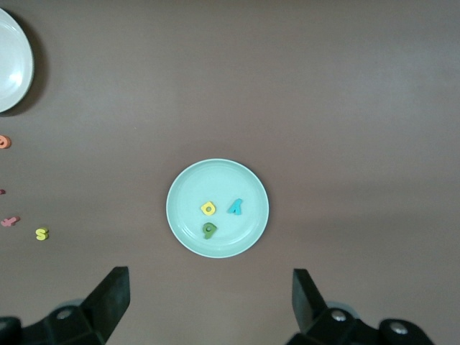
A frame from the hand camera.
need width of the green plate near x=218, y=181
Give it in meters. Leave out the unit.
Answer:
0.198
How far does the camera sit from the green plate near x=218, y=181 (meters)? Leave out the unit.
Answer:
0.548
